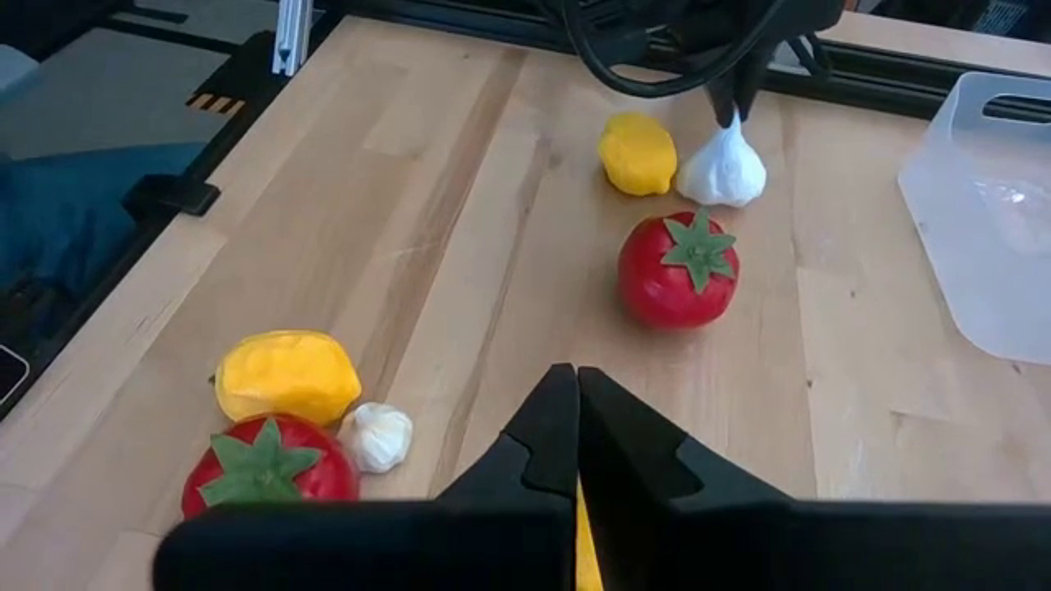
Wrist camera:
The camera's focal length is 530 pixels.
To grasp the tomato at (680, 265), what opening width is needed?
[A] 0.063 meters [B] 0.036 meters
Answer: [A] 0.063 meters
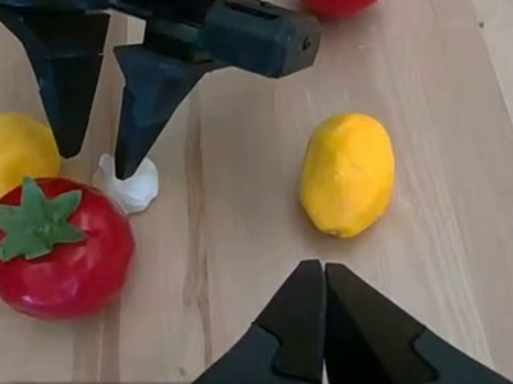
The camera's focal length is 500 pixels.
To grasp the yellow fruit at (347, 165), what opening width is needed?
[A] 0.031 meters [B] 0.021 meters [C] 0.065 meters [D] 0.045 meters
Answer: [D] 0.045 meters
